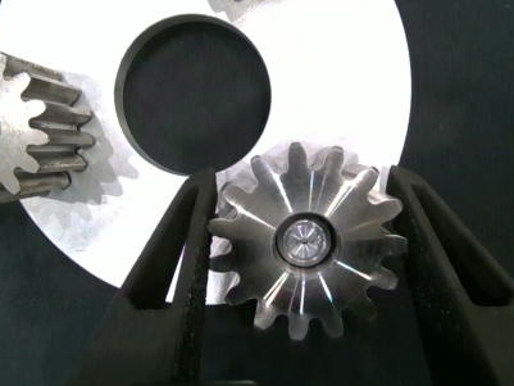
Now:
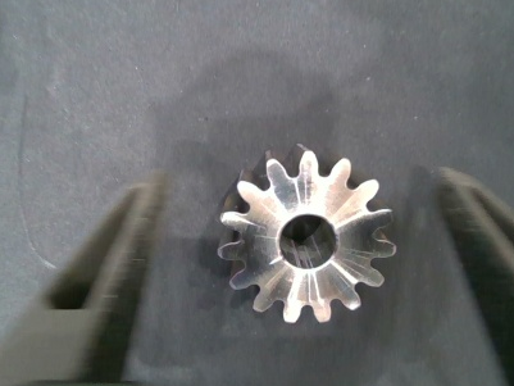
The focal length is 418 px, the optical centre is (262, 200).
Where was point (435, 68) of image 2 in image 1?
out of view
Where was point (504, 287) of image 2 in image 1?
on the gripper
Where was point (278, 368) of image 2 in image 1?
out of view
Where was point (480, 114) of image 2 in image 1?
out of view
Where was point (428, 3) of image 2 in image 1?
out of view
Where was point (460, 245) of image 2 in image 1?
on the gripper
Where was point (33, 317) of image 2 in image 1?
on the gripper
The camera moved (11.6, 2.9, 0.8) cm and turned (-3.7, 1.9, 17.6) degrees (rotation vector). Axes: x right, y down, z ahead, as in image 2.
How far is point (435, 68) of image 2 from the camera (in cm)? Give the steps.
Same point in image 1: out of view, so can't triangulate
Estimated depth ~ 13.4 cm
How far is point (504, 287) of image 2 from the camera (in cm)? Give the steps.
Same point in image 1: it moves with the camera, so can't triangulate
Estimated depth ~ 8.9 cm
